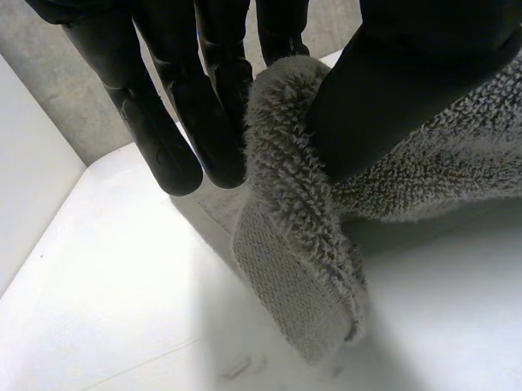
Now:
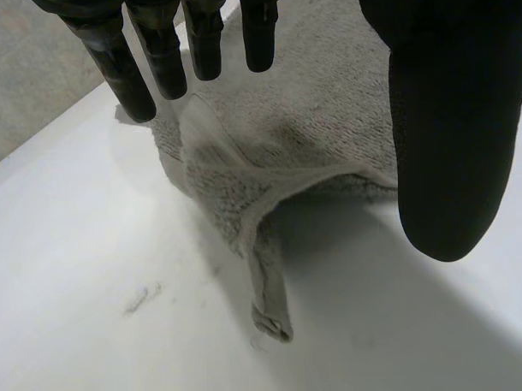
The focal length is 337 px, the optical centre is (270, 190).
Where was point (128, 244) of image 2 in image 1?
[232, 292]
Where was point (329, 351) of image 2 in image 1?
out of view
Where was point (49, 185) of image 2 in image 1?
[153, 192]
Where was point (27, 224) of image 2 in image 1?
[127, 226]
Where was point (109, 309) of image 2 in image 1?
[203, 363]
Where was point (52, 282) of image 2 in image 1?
[144, 302]
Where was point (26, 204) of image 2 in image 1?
[129, 205]
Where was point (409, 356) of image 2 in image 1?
out of view
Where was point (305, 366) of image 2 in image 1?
out of view
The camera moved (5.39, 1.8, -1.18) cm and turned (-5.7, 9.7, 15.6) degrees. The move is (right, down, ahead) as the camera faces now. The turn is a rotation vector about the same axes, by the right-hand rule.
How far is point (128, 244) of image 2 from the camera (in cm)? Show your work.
In image 1: (232, 292)
Lens distortion: small
With the camera's turn undone = (232, 292) rotated by (5.7, -9.7, -15.6) degrees = (200, 273)
Disparity in x = 200 - 128 = 72 px
Pixels from centre = 200 - 270 = -70 px
Depth = (focal length × move right - pixels from centre × move ahead) / disparity = (337 × 5.39 - (-70) × (-1.18)) / 72 = (1816.43 - 82.6) / 72 = 1733.83 / 72 = 24.1 cm
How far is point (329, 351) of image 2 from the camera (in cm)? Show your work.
In image 1: out of view, so can't triangulate
Estimated depth ≈ 13.2 cm
